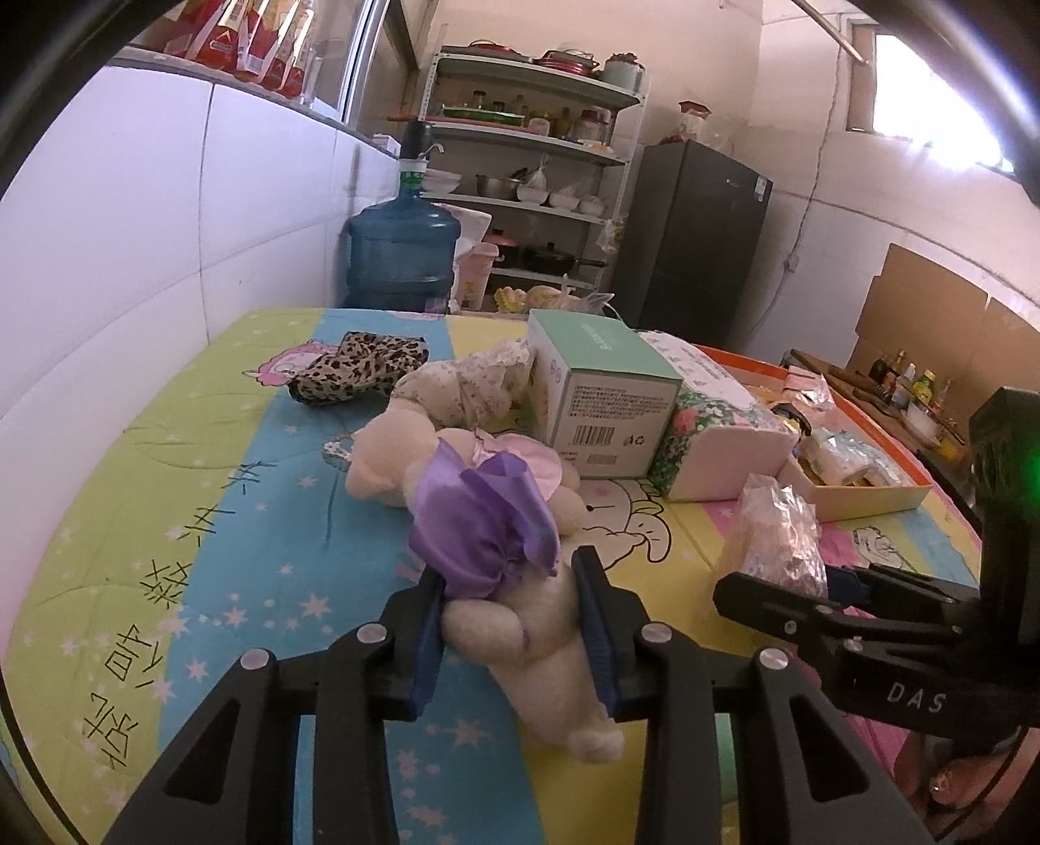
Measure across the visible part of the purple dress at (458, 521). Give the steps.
Physical size ≈ 3.5 cm
Endpoints: (408, 540), (540, 491)
Size in the image = √((540 − 408)² + (540 − 491)²) = 141 px
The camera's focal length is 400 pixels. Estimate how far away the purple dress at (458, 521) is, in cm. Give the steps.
Depth = focal length × physical size ÷ size in the image = 400 × 3.5 ÷ 141 = 9.9 cm
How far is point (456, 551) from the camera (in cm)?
9.4
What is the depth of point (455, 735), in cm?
10.2
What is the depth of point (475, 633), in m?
0.091
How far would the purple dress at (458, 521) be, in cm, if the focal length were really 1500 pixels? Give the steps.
Depth = focal length × physical size ÷ size in the image = 1500 × 3.5 ÷ 141 = 37.2 cm
